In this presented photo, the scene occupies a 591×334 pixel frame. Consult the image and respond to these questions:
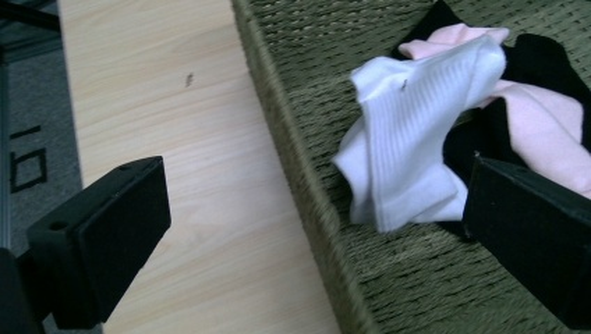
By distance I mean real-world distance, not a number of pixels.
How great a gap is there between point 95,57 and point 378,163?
0.30 metres

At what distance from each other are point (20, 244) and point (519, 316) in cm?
115.7

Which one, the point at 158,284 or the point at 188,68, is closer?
the point at 158,284

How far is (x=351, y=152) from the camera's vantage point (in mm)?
189

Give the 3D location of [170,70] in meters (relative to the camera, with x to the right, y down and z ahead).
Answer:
(-0.121, -0.094, 0.292)

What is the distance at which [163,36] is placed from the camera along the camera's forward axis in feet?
1.00

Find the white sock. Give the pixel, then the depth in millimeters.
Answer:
(411, 139), 193 millimeters

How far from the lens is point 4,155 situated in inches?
37.51

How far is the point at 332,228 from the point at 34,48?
144.5cm

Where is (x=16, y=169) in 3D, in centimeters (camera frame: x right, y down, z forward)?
(-87.7, 0.6, 94.2)

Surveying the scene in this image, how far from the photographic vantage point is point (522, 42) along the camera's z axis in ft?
0.80

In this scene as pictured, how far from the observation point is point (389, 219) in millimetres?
203

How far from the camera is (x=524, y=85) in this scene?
0.24m

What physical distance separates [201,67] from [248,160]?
0.11 m

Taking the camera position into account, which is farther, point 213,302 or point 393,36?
point 393,36

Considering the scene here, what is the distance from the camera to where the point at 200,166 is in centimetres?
25.8

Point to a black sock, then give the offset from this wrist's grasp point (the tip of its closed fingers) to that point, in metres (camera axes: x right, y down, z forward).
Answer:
[544, 59], offset (0.185, -0.087, 0.123)

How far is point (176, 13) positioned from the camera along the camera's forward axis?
0.32m

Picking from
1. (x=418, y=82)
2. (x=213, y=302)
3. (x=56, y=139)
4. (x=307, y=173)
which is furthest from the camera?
(x=56, y=139)
